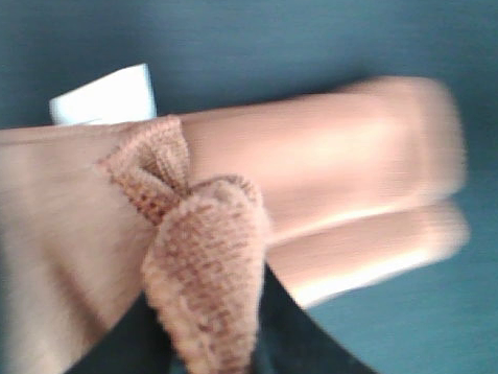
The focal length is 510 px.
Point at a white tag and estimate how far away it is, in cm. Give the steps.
Pixel: (104, 96)
Opposite edges: (51, 110), (152, 90)
Size in pixels = √((152 - 51)² + (110 - 90)²) = 103 px
Real size ≈ 4.2 cm
Depth = focal length · real size / size in pixels = 510 · 4.2 / 103 = 20.8 cm
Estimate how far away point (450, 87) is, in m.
0.291
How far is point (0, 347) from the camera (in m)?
0.191
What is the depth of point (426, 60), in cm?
28.5
